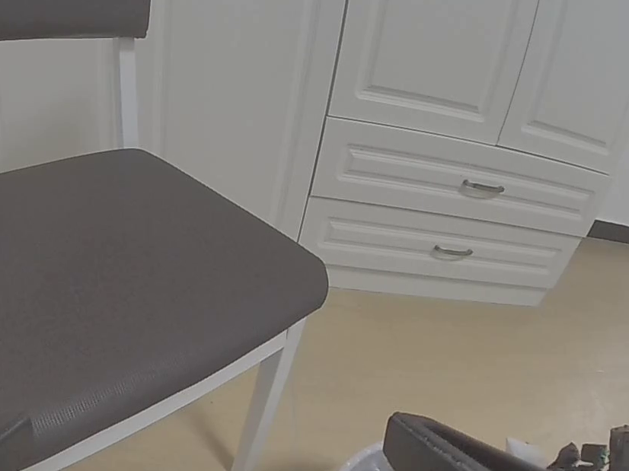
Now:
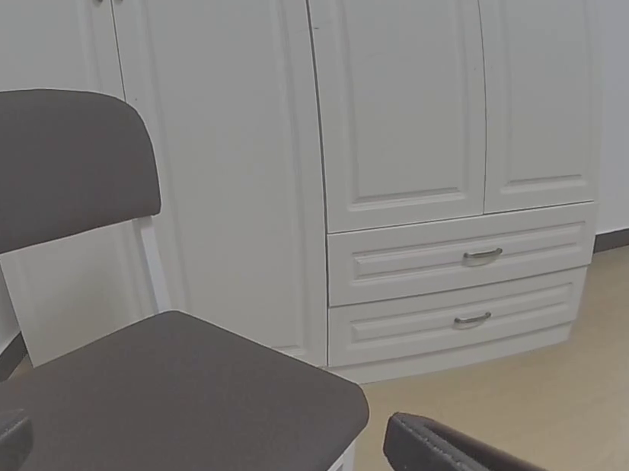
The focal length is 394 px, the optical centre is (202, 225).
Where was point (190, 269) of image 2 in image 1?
[173, 121]
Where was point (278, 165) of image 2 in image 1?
[292, 26]
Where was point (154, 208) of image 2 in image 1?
[140, 30]
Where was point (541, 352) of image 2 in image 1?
[509, 308]
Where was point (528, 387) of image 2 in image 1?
[487, 337]
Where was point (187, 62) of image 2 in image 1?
out of view
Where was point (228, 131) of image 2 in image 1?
out of view
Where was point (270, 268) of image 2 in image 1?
[258, 139]
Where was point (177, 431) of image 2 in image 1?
[102, 261]
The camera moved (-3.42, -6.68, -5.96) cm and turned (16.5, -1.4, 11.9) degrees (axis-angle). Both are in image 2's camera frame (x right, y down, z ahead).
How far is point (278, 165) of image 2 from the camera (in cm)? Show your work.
Match in image 1: (292, 26)
Lens distortion: too large to triangulate
Depth by eye ~ 82.5 cm
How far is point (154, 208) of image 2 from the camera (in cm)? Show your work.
Match in image 1: (140, 30)
Lens distortion: too large to triangulate
Depth by eye ~ 61.9 cm
